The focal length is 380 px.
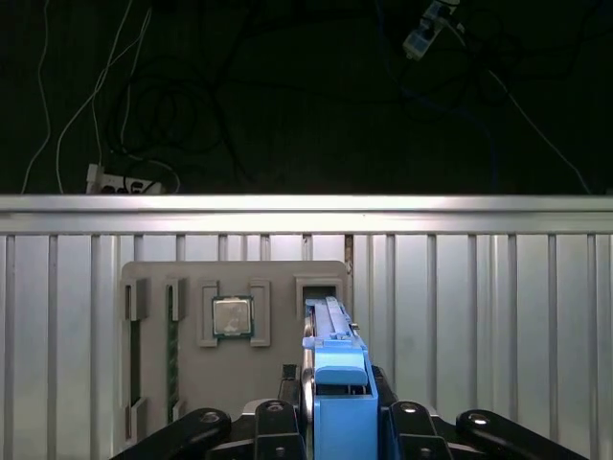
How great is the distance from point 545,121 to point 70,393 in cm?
143.5

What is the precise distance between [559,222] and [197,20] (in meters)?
1.216

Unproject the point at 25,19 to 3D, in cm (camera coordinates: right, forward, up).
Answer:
(-88.9, 118.8, 68.1)

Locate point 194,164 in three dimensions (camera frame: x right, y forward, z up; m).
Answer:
(-0.351, 1.189, 0.222)

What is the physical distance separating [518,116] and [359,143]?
534 mm

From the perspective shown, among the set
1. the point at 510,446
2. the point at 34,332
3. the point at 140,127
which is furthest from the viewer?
the point at 140,127

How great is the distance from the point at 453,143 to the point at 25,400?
1227 millimetres

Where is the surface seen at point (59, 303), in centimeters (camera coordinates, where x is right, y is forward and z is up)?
(-23.2, 35.3, -6.4)

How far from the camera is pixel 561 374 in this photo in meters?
0.367

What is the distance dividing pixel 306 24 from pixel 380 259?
3.563 ft

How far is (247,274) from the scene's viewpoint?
346mm

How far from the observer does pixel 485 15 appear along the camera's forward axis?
48.05 inches

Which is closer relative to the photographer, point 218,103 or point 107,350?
point 107,350

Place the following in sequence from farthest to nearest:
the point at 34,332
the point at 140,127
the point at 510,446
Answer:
the point at 140,127 > the point at 34,332 > the point at 510,446

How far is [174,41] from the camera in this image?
1.190 m

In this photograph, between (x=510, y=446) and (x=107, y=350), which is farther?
(x=107, y=350)

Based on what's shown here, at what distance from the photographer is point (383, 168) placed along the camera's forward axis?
121.1 cm

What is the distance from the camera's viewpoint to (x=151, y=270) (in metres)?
0.345

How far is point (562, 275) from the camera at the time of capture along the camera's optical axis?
1.209ft

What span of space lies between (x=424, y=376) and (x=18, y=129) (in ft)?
4.556

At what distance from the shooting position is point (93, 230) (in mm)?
355

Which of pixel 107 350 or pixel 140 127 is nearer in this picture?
pixel 107 350

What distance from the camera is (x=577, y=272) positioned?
0.369 m
